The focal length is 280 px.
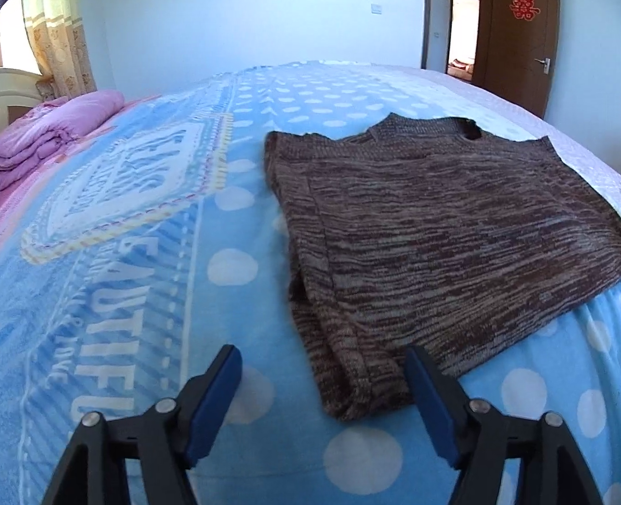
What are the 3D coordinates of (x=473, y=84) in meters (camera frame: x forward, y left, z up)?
(2.183, -1.672, 1.824)

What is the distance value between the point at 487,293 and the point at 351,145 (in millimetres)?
193

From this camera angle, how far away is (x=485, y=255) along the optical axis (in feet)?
0.511

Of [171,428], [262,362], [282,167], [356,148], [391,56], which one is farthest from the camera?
[391,56]

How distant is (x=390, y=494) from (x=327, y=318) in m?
0.082

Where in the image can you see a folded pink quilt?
(50, 136)

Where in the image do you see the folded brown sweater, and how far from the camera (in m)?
[442,222], 0.173 m

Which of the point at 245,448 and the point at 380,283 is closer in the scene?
the point at 245,448

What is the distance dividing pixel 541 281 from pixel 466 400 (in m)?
0.126

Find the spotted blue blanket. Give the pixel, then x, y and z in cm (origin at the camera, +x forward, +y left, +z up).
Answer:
(146, 286), at (14.8, 10.0, -1.9)

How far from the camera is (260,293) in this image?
0.466 feet

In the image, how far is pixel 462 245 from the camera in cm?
16.1

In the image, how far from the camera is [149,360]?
11.4cm

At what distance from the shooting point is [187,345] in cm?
12.1

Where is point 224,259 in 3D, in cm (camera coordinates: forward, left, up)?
(16.1, 5.1, -0.4)

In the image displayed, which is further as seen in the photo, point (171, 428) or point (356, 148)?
point (356, 148)

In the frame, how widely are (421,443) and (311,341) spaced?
66 mm

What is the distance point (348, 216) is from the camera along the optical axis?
17.8 centimetres

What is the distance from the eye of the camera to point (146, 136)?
0.386 meters

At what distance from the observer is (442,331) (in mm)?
120
